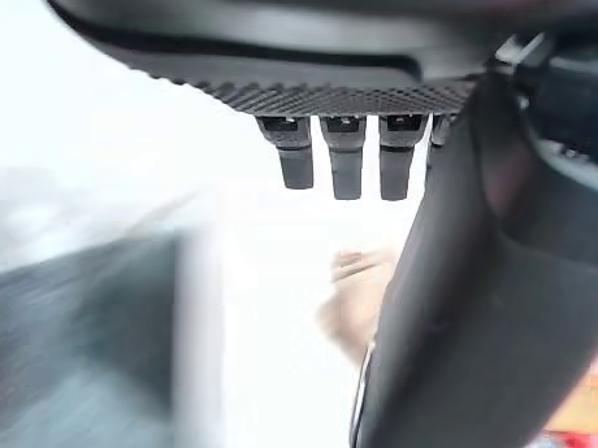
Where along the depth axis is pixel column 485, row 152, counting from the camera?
~58 mm.
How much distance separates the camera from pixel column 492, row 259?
~61 mm.
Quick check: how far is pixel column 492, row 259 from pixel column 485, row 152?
~18 mm.
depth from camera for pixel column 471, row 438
~84 mm.
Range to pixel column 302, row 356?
~357 mm.
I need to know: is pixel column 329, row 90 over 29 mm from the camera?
Yes.
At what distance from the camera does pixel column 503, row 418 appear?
~78 mm.
